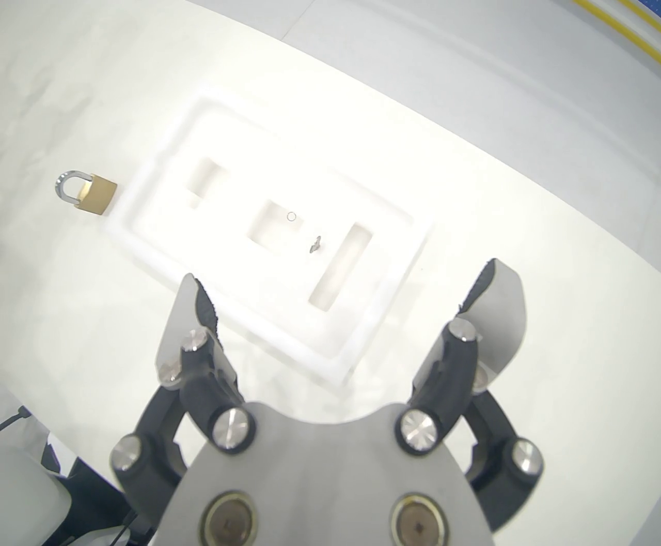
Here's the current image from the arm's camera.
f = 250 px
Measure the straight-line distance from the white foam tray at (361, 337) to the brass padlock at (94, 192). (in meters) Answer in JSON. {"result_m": 0.355}
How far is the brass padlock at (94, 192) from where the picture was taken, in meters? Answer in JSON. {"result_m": 0.275}
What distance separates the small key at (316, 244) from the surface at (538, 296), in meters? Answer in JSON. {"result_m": 0.258}
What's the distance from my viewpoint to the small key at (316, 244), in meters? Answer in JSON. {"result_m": 0.276}
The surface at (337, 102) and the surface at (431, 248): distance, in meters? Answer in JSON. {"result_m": 0.211}
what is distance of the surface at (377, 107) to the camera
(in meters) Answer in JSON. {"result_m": 0.298}
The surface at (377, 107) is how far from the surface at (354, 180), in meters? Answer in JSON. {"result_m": 0.105}
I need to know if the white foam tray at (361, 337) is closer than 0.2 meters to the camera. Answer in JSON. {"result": false}
